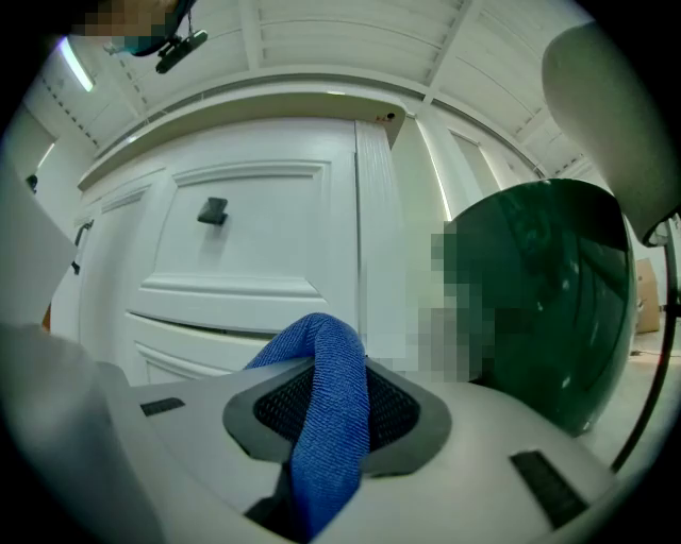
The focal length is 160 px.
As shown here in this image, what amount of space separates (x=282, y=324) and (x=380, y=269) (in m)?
0.099

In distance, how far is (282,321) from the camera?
126mm

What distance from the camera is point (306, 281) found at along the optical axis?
5.45 inches

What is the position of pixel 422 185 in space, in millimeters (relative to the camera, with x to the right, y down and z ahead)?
(615, -670, 1009)

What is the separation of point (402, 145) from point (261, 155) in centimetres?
147.8

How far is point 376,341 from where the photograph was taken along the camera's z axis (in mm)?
133

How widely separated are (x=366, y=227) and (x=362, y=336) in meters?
0.102

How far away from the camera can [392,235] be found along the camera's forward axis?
15.5 centimetres

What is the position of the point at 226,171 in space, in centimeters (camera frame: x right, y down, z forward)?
(-13.6, -12.6, 14.8)

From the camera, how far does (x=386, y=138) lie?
0.626ft

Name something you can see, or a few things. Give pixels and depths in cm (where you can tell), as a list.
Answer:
- drawer fronts [239, 256]: 13.8 cm
- cloth [325, 426]
- dark green bin [553, 288]

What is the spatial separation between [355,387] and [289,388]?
3.4cm

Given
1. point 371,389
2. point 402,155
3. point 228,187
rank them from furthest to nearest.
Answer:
point 402,155, point 228,187, point 371,389

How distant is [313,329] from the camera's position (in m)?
0.099

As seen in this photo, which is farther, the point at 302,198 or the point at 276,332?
the point at 302,198

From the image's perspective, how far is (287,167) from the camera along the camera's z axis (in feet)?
0.517

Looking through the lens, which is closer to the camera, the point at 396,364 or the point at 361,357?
the point at 361,357

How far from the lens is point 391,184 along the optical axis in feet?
0.557
